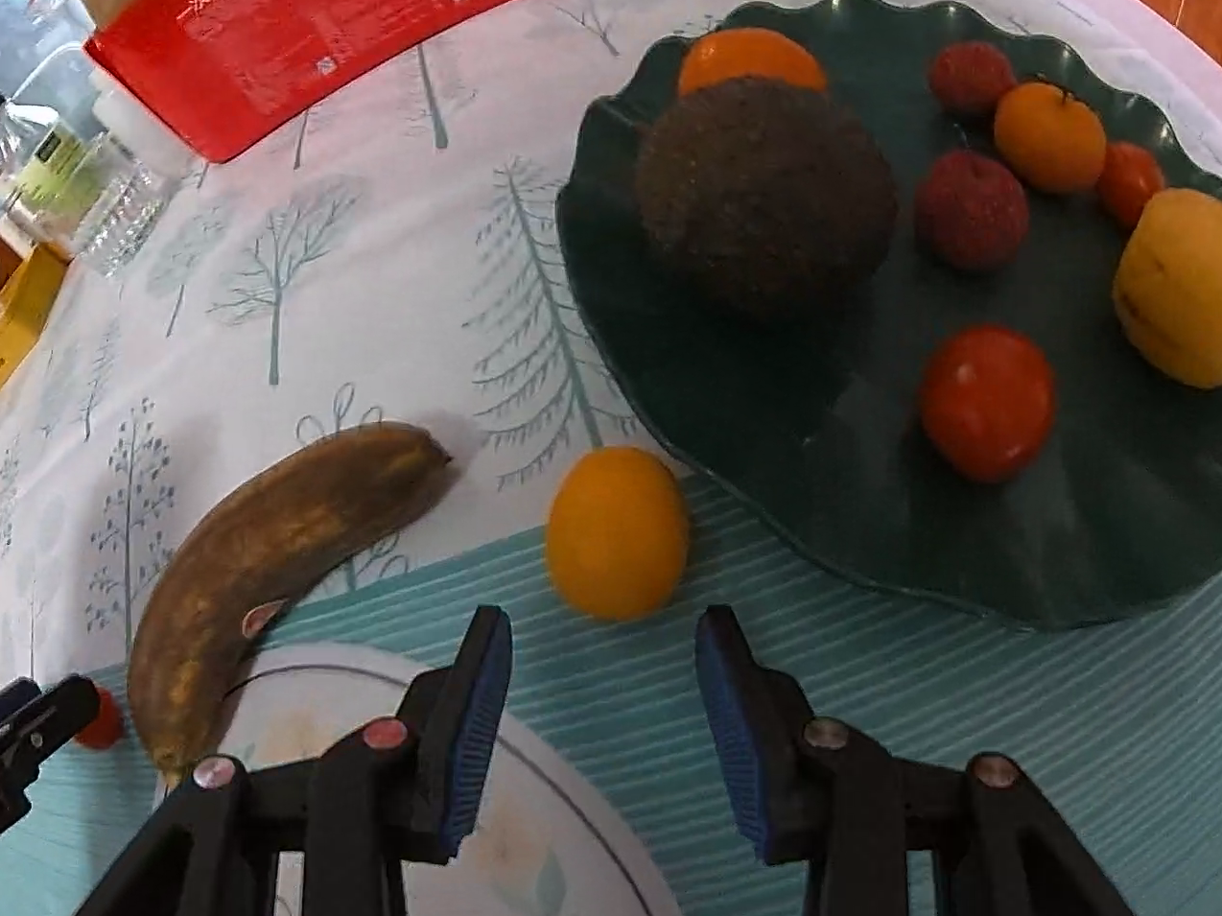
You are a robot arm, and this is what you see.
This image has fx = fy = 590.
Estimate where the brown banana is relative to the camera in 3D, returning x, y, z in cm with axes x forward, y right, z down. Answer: (13.4, -6.9, 0.9)
